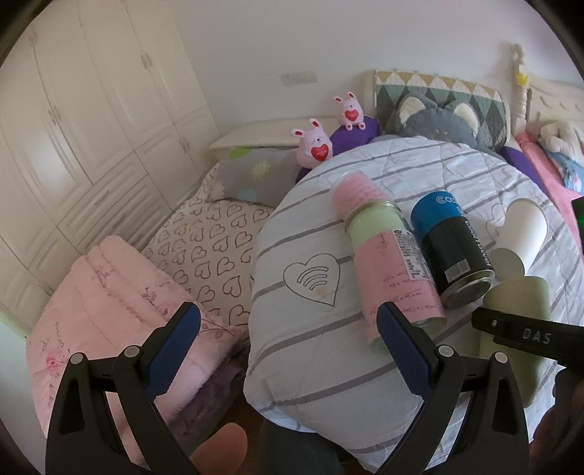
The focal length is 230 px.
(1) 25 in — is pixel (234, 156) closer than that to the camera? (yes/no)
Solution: no
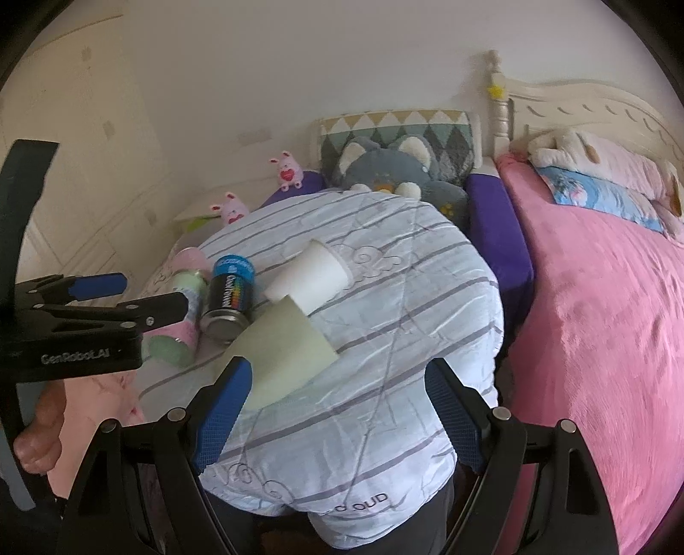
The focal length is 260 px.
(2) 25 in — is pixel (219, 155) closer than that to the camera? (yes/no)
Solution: no
